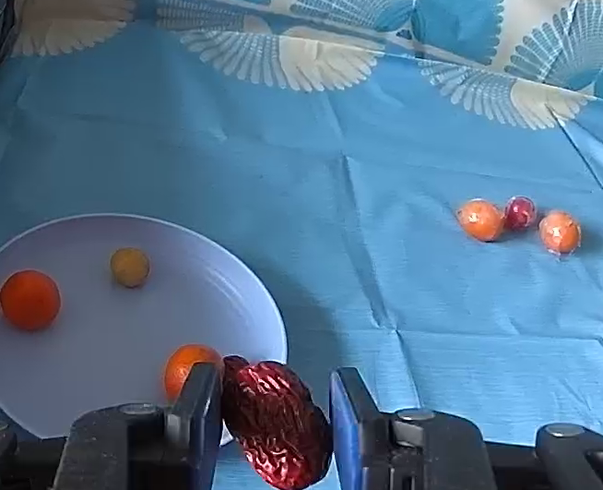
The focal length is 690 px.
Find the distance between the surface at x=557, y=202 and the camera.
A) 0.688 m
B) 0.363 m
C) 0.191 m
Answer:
A) 0.688 m
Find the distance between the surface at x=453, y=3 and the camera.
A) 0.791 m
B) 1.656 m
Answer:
A) 0.791 m
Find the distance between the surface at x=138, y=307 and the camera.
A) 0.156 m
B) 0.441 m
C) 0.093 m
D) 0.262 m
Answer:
B) 0.441 m
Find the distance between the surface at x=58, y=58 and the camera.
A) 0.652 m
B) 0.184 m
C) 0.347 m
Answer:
A) 0.652 m
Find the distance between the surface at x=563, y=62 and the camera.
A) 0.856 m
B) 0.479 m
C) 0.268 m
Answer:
A) 0.856 m
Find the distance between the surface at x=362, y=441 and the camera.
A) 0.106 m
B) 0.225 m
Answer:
A) 0.106 m
